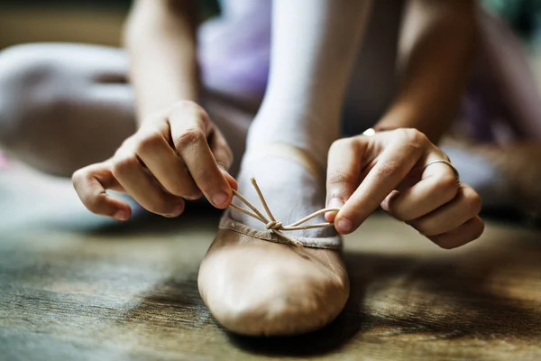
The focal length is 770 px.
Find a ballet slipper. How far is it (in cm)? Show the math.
Position in the image: (273, 276)
Edge pixels: (199, 269), (347, 282)
Size in pixels = sqrt((347 - 199)**2 + (282 - 269)**2) = 149 px
Actual size ~ 7.5 cm
Distance from the camera = focal length * actual size / size in pixels = 770 * 7.5 / 149 = 38.8 cm
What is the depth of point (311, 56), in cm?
48.8
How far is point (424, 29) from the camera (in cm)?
56.4
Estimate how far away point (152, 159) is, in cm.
41.5
